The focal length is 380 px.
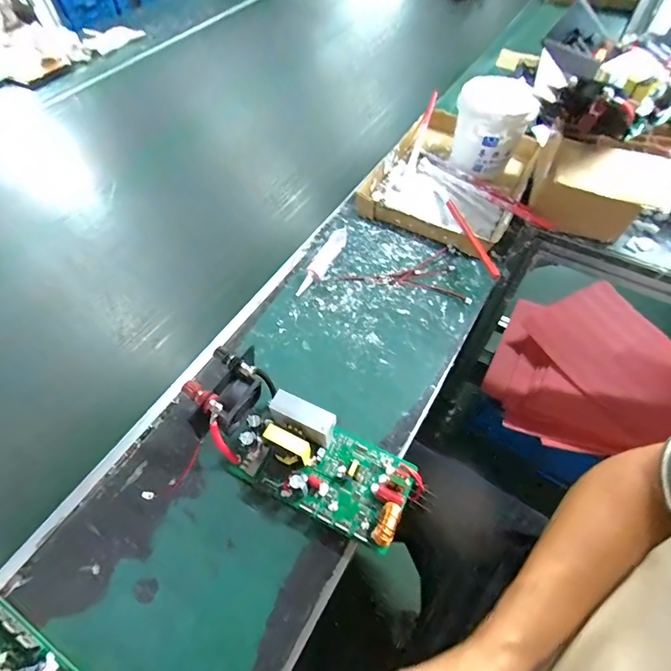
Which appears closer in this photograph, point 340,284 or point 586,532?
point 586,532

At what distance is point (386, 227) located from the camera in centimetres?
63.0

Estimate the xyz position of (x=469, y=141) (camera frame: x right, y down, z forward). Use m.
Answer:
(0.245, -0.356, 0.693)

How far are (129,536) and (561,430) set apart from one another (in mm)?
871

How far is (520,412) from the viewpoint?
91.5cm

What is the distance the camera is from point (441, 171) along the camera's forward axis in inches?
27.66

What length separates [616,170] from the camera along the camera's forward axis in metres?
0.50

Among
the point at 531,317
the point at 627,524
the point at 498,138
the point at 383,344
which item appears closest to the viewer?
the point at 627,524

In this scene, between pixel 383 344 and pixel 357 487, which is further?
pixel 383 344

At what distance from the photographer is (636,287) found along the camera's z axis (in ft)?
2.00

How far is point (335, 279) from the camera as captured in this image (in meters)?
0.57

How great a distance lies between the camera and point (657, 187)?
51.9 cm

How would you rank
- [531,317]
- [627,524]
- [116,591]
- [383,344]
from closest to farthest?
[627,524]
[116,591]
[383,344]
[531,317]

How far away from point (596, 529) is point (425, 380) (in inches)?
8.57

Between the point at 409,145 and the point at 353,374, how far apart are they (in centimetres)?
51.1

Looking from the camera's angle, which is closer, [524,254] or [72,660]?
[72,660]

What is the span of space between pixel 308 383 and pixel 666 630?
366mm

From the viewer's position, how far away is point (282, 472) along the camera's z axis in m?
0.42

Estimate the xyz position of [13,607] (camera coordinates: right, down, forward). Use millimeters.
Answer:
(-306, 260, 360)

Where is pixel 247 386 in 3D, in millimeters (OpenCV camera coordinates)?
(-95, 55, 407)

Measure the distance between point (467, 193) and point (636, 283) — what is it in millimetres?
303

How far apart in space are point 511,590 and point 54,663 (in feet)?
1.33

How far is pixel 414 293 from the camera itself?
21.74 inches
